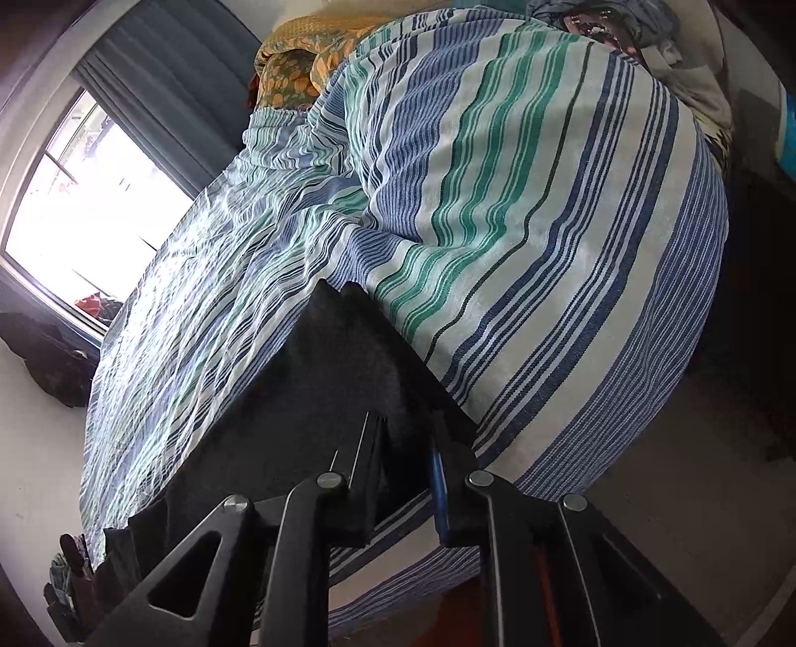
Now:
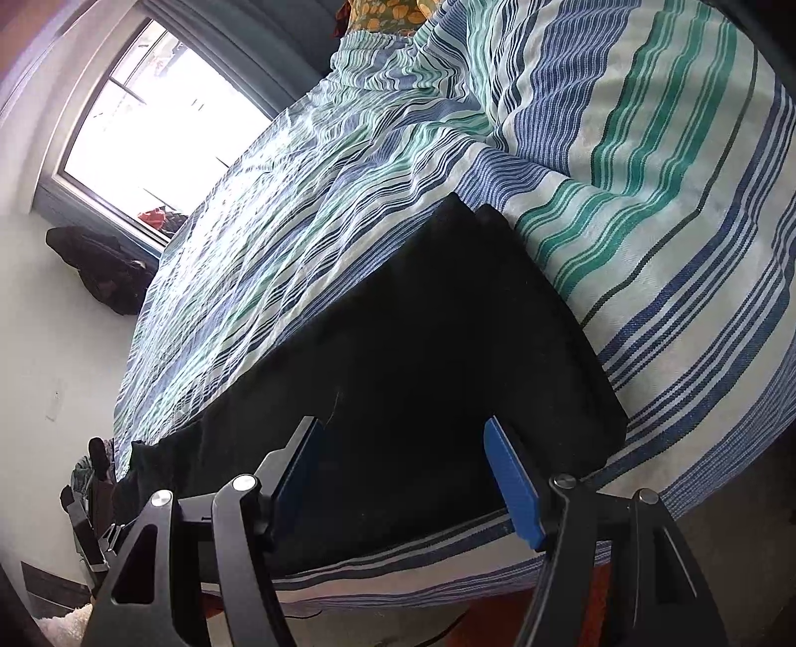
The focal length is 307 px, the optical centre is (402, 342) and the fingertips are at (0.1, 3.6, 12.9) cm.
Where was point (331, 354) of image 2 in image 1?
[255, 420]
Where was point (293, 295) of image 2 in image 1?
[222, 376]
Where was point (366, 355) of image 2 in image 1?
[279, 416]
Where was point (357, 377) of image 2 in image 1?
[275, 434]
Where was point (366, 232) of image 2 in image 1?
[272, 316]
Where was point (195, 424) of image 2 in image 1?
[160, 501]
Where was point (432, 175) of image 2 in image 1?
[318, 259]
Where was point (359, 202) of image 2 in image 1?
[265, 289]
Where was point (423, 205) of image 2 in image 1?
[311, 288]
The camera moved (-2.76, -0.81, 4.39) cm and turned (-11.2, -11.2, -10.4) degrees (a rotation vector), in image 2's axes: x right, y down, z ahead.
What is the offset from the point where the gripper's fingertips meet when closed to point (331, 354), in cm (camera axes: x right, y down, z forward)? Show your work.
Same point in image 1: (255, 420)
Lens distortion: too large to triangulate
Depth by eye ≈ 16.4 cm
Right of the camera = (x − centre x) × depth / focal length = (331 − 402) × 16.4 / 307 = -3.8 cm
Down from the camera = (y − centre y) × depth / focal length = (354 − 342) × 16.4 / 307 = 0.6 cm
From the fingertips = (right, down, depth) − fingertips = (-3.8, 0.6, 16.4) − (0.1, 3.6, 12.9) = (-3.9, -3.0, 3.5) cm
If I closed now, would that point be between the fingertips? no
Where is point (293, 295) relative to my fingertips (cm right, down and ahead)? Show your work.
Same point in image 1: (222, 376)
Lens distortion: too large to triangulate
Depth by eye ≈ 24.4 cm
Right of the camera ≈ -9.2 cm
Down from the camera ≈ -4.0 cm
From the fingertips = (right, down, depth) − fingertips = (-9.2, -4.0, 24.4) − (0.1, 3.6, 12.9) = (-9.3, -7.6, 11.5) cm
If I closed now, would that point be between the fingertips? no
